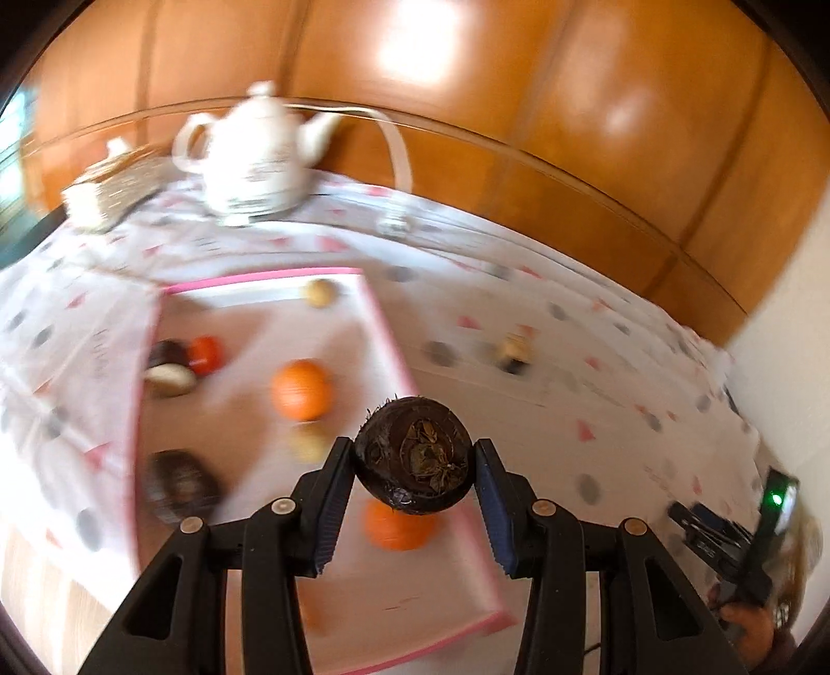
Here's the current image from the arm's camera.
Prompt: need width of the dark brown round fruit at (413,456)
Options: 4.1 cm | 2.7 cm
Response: 4.1 cm

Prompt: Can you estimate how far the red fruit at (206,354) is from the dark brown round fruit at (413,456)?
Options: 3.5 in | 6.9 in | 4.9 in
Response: 6.9 in

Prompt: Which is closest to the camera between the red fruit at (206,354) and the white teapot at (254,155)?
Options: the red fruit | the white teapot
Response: the red fruit

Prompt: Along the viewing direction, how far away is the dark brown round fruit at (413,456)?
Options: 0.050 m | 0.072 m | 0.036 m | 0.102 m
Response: 0.102 m

